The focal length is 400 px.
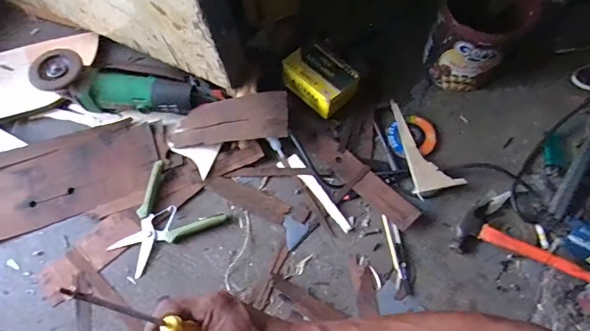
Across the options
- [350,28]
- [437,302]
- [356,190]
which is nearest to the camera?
[437,302]

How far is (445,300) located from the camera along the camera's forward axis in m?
0.58

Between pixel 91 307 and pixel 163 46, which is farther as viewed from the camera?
pixel 163 46

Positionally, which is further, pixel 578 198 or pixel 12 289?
pixel 578 198

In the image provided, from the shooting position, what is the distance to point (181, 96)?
2.246 ft

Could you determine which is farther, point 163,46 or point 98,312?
point 163,46

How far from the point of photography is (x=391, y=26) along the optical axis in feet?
2.31

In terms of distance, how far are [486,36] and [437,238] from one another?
0.31 metres

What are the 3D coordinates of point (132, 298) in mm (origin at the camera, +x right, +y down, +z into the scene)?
(-242, 198, 594)

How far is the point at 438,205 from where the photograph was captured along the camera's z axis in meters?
0.63

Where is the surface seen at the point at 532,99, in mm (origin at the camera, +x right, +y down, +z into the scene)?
(418, -116, 702)

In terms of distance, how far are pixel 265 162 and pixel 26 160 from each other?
1.366ft

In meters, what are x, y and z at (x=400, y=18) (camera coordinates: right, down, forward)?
(0.183, -0.254, 0.690)

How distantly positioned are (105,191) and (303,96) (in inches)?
14.65

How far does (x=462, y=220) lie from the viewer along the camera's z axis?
615 millimetres

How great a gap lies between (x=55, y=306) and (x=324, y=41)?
0.64 meters

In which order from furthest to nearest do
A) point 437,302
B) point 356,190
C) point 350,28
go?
1. point 350,28
2. point 356,190
3. point 437,302

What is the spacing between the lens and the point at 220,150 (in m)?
0.68

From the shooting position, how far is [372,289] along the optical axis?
23.41 inches

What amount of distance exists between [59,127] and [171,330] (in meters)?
0.52

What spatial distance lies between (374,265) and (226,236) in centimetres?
23.3

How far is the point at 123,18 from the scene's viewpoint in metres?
0.66

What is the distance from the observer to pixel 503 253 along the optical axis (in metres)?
0.61
